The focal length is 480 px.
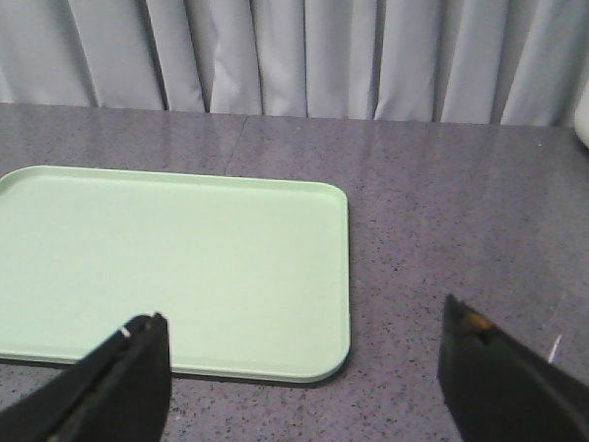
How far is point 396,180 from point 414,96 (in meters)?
0.195

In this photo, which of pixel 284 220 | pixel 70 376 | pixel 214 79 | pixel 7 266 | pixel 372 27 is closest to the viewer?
pixel 70 376

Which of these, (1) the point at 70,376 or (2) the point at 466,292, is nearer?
(1) the point at 70,376

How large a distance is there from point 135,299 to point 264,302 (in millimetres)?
104

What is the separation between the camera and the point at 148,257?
0.436 m

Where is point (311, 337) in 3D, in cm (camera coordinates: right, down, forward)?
(1.3, 8.6, 36.2)

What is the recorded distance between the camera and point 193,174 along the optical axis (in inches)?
21.54

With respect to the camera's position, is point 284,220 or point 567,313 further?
point 284,220

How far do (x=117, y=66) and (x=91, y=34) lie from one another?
52 millimetres

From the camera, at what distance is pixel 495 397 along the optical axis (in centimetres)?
8.8

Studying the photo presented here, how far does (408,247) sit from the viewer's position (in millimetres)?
462

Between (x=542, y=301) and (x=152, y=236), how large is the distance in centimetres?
34.7

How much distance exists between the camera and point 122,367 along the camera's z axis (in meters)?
0.090

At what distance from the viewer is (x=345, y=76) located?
0.699 m

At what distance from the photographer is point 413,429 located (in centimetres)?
30.4

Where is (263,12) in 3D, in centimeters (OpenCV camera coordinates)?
(-4.3, -28.6, 66.4)

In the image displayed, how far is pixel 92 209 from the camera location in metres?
0.499

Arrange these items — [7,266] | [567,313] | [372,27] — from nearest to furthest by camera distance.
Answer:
[567,313] → [7,266] → [372,27]

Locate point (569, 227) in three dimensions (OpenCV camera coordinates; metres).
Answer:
(0.277, 0.007, 0.493)

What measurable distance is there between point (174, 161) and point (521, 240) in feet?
1.312

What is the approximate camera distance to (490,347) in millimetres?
91

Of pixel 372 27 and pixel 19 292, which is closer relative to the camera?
pixel 19 292

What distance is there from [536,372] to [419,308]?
1.050ft
